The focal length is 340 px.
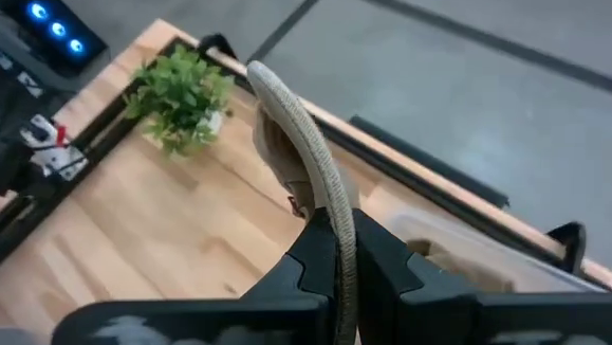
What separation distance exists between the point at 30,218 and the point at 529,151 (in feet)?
5.11

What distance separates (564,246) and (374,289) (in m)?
0.48

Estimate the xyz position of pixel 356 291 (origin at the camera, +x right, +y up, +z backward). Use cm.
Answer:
(1.3, -3.0, -8.7)

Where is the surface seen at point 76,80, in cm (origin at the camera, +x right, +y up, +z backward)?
(-133.0, 53.1, -201.0)

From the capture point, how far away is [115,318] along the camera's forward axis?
0.04 meters

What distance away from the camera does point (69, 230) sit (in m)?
0.61

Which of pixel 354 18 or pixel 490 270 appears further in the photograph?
pixel 354 18

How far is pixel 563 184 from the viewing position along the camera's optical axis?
4.132ft

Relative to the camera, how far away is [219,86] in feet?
1.79

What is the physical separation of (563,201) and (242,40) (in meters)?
1.67

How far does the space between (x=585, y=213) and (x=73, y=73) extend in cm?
259.9

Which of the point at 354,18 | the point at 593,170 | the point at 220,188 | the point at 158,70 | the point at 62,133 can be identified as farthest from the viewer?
the point at 354,18

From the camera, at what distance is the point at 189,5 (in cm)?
210.4

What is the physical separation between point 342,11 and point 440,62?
2.010ft

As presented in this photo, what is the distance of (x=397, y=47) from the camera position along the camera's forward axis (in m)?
1.68

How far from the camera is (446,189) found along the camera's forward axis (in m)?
0.49

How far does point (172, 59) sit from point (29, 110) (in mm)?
1592

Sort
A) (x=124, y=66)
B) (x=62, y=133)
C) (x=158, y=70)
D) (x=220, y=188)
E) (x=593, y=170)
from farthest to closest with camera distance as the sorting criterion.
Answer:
(x=593, y=170) → (x=124, y=66) → (x=62, y=133) → (x=220, y=188) → (x=158, y=70)

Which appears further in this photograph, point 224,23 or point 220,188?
point 224,23

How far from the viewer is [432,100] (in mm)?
1519

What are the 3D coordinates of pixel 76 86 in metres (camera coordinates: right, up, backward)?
(-1.306, 0.491, -1.974)

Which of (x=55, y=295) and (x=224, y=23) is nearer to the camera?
(x=55, y=295)

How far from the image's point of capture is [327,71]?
169.9 cm
